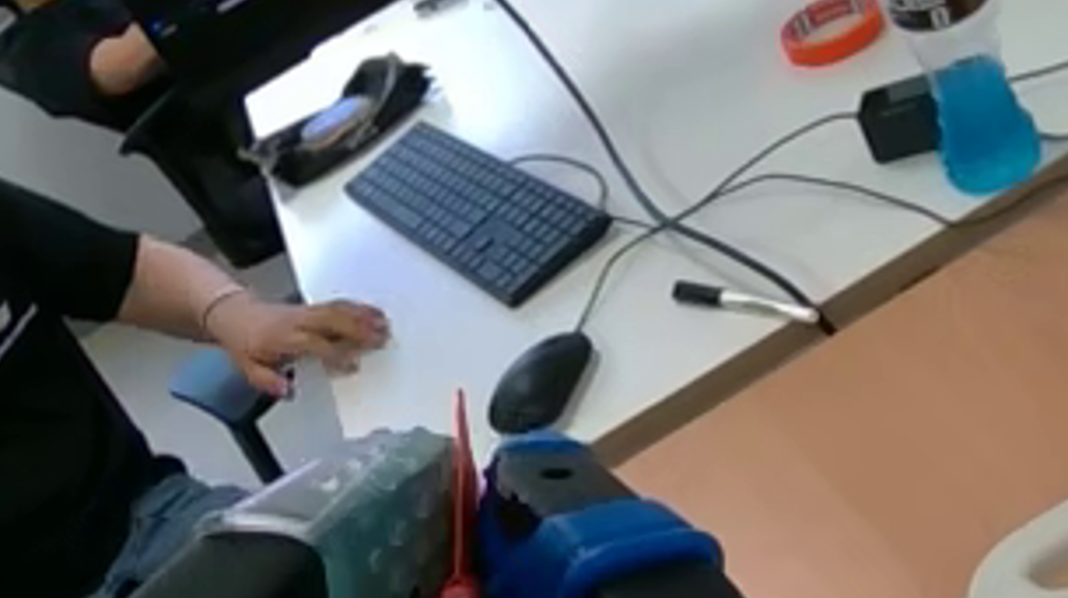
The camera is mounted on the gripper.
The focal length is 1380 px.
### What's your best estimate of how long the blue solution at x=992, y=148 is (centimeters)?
9.2 cm

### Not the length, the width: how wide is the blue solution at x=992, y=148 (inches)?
2.3 in

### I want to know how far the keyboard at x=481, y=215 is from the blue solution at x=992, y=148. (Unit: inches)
19.1 in

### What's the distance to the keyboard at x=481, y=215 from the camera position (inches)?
49.1 in

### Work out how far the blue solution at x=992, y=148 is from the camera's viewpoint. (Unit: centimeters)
94.8 cm

